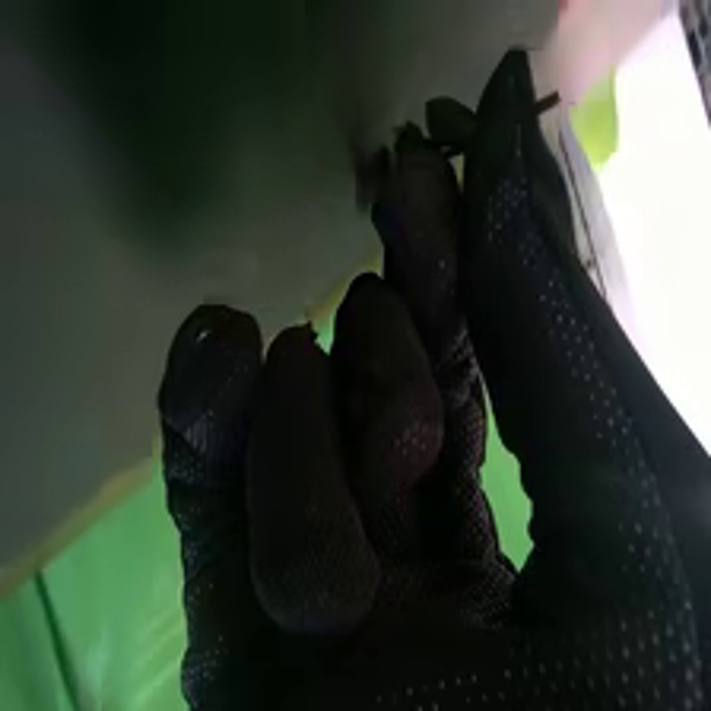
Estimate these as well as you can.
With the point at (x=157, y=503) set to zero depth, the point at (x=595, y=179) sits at 134.6 cm.
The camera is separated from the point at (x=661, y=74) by 264.4 cm.
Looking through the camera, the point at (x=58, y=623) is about 108.3 cm away.
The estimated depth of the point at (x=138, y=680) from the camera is 112.9 cm.
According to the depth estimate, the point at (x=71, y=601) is 109.6 cm from the camera.
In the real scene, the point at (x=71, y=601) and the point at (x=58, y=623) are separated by 4.5 cm, point to point.
